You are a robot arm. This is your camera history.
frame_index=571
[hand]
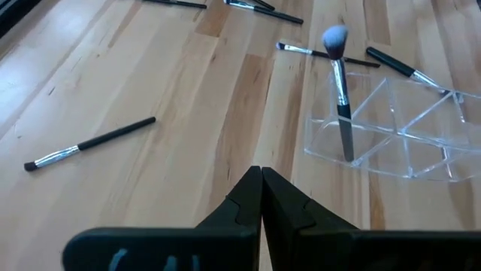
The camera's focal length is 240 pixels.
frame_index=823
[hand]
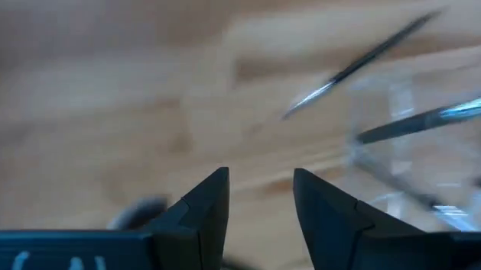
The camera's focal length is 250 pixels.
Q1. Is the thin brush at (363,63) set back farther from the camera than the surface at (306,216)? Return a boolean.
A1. true

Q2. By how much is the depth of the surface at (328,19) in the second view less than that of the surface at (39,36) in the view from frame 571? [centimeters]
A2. 15.1 cm

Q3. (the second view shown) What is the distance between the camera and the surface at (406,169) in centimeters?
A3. about 25.1 cm

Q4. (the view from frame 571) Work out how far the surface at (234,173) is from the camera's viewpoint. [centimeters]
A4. about 26.3 cm

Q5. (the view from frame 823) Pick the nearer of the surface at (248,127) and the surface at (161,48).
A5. the surface at (161,48)

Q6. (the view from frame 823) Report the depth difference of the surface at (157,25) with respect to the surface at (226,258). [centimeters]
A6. about -9.2 cm

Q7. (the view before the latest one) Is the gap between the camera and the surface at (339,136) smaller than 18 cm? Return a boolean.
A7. false

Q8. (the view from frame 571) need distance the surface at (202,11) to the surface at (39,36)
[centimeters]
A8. about 23.1 cm

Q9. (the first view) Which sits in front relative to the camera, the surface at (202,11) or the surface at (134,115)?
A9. the surface at (134,115)

